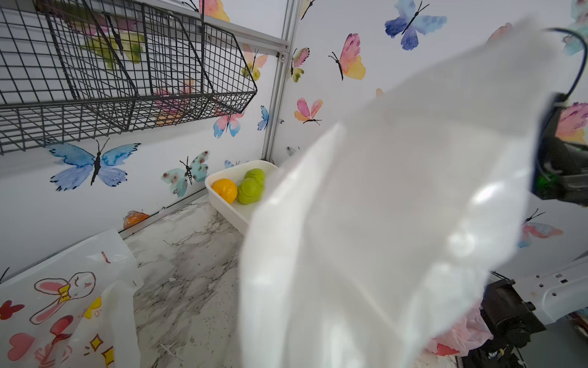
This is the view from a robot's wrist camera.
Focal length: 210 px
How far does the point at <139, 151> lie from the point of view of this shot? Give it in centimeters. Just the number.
43.6

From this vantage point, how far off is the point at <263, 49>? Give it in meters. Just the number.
0.634

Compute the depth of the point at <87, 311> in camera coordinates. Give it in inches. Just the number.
10.3

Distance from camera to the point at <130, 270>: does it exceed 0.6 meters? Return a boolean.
False

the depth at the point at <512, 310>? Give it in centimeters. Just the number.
37.1

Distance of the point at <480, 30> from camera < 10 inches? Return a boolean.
False

